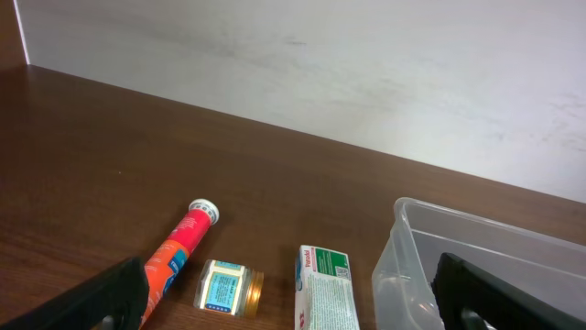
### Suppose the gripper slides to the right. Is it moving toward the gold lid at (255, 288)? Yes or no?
no

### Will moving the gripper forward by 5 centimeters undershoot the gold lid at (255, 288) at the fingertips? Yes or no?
yes

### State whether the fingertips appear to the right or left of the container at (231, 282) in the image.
right

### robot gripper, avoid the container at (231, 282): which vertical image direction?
up

